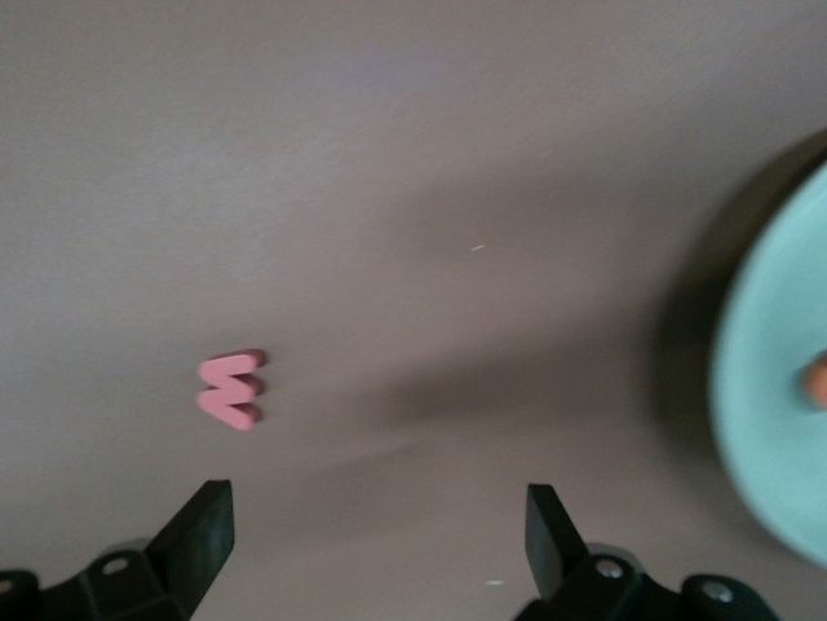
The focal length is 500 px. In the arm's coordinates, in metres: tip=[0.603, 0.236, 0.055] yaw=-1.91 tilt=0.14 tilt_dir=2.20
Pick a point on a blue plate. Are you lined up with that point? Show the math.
Blue plate: at (770, 432)
Spot straight below the gripper: (401, 416)
Error right in the picture ≈ 0.153 m
Error up in the picture ≈ 0.000 m
Picture right, in the arm's axes = (cos(yaw), sin(yaw)) = (cos(-1.91), sin(-1.91)) = (-0.333, -0.943)
Picture up, in the arm's axes = (-sin(yaw), cos(yaw)) = (0.943, -0.333)
Move = error right × picture right + error up × picture up = 0.153 × (-0.333, -0.943) + 0.000 × (0.943, -0.333) = (-0.051, -0.144) m
Goal = tip + move = (0.603, 0.236) + (-0.051, -0.144) = (0.552, 0.092) m
Distance to move = √((-0.051)² + (-0.144)²) = 0.153 m
Lined up (within 0.02 m)? 0.153 ≥ 0.02, so no
